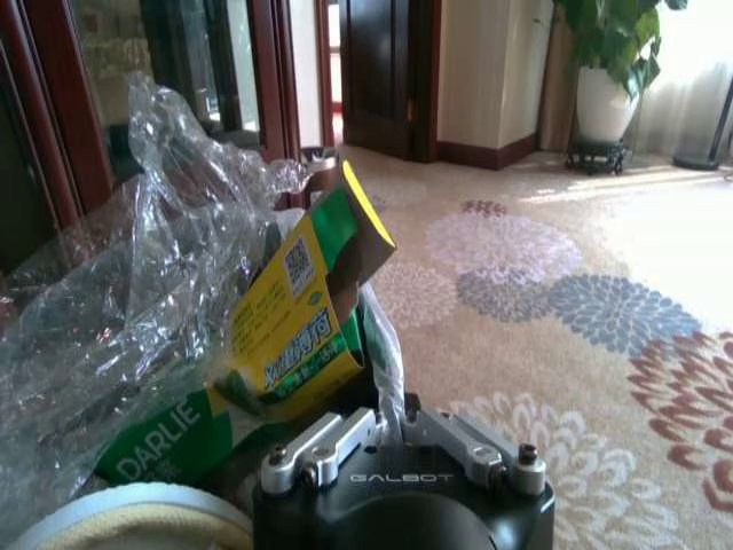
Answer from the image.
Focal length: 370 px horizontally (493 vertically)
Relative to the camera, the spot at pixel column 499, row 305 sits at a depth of 4 ft.
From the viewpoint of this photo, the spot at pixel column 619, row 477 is 2 ft away.
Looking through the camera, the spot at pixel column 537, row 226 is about 5 ft away.
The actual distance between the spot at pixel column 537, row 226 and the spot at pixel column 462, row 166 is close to 3 ft.
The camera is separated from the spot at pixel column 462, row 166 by 7 ft.
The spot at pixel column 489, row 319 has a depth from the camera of 3 ft.
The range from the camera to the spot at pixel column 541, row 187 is 6 ft.
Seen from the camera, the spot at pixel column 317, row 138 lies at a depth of 6 ft.
